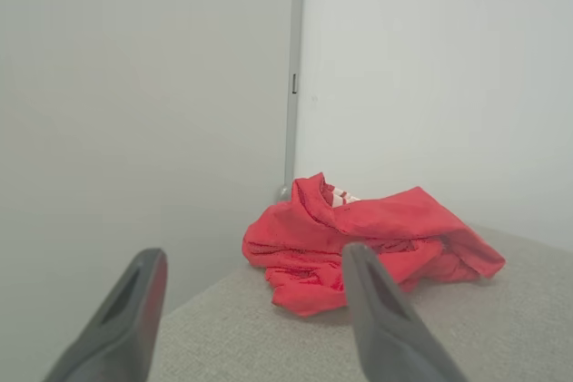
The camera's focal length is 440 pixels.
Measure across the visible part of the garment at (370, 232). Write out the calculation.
Physical size ≈ 19.7 cm
Edge pixels: (248, 258), (453, 215)
Apparent size = √((453 − 248)² + (258 − 215)²) = 209 px
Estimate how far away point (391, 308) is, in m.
0.083
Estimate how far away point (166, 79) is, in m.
0.630
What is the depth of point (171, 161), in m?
0.680
